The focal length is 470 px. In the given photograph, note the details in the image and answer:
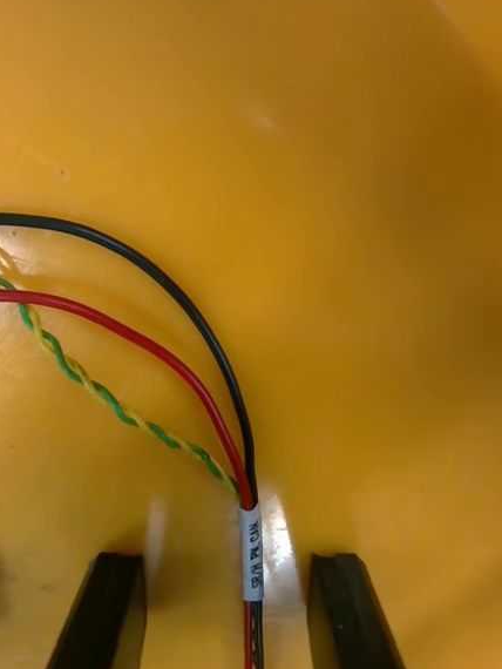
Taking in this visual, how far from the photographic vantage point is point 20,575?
9.6cm

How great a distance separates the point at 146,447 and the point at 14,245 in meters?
0.042

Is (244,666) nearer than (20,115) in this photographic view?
No

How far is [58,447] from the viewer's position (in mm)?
85

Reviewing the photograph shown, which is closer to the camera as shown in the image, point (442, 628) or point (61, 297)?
point (61, 297)

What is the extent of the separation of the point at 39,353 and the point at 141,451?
0.026m

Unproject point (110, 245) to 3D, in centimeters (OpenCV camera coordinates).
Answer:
(-2.2, -1.4, 7.2)

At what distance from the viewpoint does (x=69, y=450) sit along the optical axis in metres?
0.086

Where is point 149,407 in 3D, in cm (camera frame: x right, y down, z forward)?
(-1.9, 1.3, 8.4)

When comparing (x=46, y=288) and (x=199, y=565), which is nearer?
(x=46, y=288)

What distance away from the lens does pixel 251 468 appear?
0.287 feet

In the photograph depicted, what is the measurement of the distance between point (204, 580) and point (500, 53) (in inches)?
4.29

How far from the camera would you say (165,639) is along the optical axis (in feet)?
0.345

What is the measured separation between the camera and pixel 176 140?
0.226ft

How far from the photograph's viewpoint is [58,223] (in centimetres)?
7.0

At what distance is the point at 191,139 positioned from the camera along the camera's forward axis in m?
0.069

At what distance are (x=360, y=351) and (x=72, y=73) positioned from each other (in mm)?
63

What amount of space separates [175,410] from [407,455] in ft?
0.152

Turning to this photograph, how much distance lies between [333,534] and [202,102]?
8.5 cm

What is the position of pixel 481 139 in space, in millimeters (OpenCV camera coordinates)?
(35, -30, 72)

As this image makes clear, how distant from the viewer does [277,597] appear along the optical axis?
4.04 inches
